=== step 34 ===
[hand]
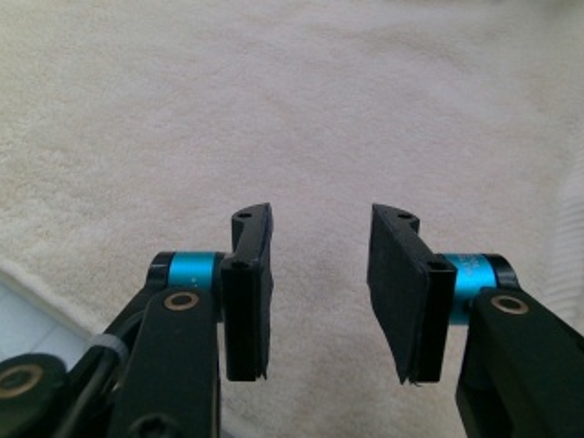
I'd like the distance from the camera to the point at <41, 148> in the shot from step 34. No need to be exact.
18 cm
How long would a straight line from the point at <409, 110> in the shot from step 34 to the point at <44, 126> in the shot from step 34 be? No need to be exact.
18 cm
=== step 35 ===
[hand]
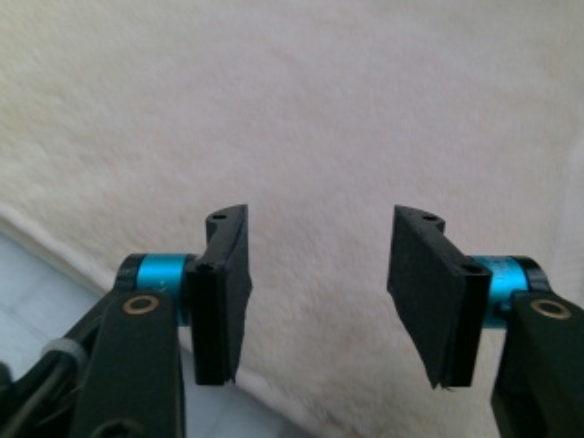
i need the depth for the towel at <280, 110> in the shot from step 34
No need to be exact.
21 cm
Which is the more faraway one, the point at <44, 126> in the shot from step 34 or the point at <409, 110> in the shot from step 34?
the point at <409, 110> in the shot from step 34
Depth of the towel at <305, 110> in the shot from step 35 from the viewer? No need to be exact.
18 cm
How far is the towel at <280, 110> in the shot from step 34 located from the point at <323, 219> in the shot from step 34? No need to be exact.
7 cm
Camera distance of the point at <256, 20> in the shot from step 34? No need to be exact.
25 cm
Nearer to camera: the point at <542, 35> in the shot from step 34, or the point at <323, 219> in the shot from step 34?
the point at <323, 219> in the shot from step 34
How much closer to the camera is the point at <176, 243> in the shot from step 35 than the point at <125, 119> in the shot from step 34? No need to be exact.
5 cm
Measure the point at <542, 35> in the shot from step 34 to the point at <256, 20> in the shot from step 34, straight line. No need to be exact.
19 cm
